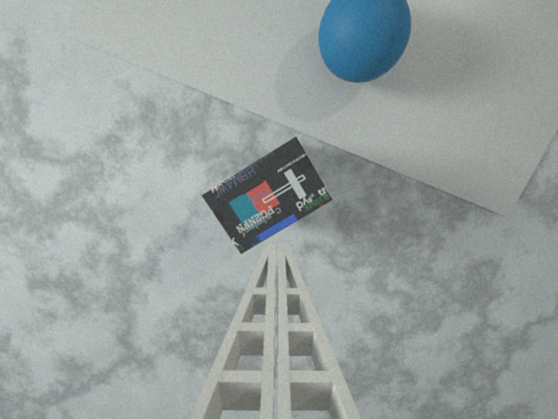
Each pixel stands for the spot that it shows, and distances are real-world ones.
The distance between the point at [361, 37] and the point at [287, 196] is 4.7 inches.
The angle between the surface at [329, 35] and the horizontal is 62 degrees.
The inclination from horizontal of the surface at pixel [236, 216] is 0 degrees.
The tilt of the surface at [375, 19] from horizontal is 8 degrees.
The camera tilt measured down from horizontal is 79 degrees.
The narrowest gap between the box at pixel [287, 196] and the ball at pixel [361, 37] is 2.4 inches.
